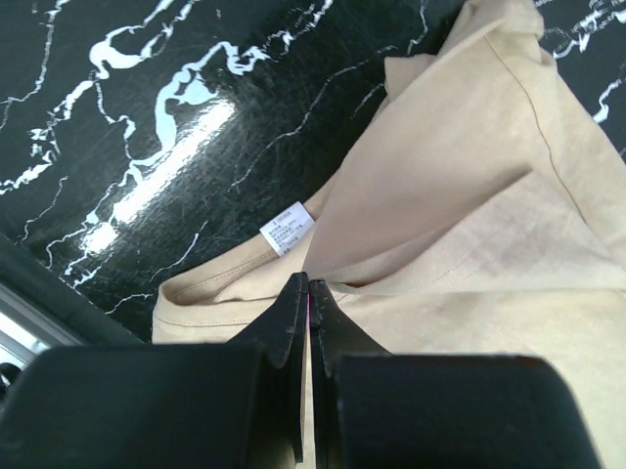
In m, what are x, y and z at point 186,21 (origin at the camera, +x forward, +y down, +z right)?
(0.206, -0.119, -0.070)

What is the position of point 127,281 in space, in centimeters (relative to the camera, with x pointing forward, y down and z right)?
(23.9, 2.8, -11.8)

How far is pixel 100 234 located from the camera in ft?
0.75

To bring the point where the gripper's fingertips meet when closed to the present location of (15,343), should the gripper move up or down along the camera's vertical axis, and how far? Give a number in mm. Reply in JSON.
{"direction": "down", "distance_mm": 48}

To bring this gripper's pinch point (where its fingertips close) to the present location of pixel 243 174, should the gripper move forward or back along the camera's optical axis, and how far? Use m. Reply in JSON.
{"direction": "forward", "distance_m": 0.081}

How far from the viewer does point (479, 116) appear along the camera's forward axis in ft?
0.75

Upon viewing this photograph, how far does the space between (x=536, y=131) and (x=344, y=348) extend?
222 millimetres

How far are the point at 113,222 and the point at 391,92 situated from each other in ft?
0.60

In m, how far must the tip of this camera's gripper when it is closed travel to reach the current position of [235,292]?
0.10

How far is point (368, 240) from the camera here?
0.699 ft

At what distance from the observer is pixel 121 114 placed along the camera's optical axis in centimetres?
21.5

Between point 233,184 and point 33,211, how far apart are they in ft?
0.39

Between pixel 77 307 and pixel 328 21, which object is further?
pixel 77 307

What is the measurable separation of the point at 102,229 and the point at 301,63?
0.15 m

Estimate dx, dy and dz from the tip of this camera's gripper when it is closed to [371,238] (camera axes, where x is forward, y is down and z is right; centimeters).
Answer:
(6.5, -1.9, 3.4)

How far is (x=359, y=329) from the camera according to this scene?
0.09 metres

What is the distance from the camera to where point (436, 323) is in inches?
10.62

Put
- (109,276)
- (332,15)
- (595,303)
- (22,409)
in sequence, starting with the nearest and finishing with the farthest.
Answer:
1. (22,409)
2. (332,15)
3. (109,276)
4. (595,303)

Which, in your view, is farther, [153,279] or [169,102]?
[153,279]

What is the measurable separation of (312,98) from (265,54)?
3.6cm

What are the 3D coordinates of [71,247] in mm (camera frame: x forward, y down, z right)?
(230, 6, -148)

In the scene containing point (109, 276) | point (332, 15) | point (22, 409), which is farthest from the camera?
point (109, 276)

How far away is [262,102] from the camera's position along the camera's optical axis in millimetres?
221

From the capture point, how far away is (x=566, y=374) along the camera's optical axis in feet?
0.97

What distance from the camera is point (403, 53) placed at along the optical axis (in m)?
0.22

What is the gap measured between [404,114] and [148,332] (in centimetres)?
21.1

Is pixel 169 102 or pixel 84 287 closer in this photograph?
pixel 169 102
